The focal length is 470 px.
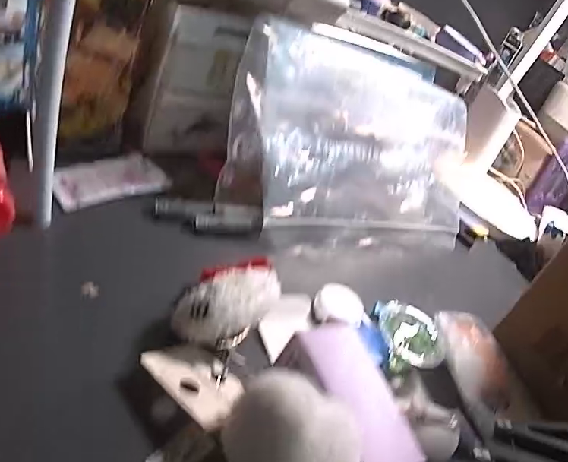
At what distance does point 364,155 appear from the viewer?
1.173 feet

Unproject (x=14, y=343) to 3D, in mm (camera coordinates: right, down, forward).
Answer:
(-128, 48, 189)

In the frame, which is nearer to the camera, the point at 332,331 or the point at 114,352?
the point at 114,352

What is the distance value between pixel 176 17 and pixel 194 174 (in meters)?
0.12

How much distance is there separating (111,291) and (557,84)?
686 millimetres

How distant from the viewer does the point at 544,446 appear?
0.529 feet

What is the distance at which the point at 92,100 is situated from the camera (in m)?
0.32

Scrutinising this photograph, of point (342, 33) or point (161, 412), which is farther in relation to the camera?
point (342, 33)

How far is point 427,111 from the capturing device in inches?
15.49

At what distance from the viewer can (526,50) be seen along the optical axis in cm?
47.4

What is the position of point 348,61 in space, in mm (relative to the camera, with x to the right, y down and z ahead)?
(50, -133, 342)

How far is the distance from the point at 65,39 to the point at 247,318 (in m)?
0.17

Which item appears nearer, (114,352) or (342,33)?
(114,352)

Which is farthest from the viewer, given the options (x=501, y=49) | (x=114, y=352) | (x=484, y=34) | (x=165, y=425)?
(x=501, y=49)

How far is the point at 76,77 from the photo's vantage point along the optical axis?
0.983 feet

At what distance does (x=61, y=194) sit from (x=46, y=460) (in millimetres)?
185

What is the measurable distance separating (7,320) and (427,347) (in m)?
0.23

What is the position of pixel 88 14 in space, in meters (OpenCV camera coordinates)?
(-0.127, -0.156, 0.275)

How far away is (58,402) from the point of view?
0.17 metres

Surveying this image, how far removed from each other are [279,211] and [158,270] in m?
0.09

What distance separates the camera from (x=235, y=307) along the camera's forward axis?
0.21m

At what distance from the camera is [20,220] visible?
0.835ft

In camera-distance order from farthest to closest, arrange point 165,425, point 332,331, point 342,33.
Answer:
point 342,33 > point 332,331 > point 165,425
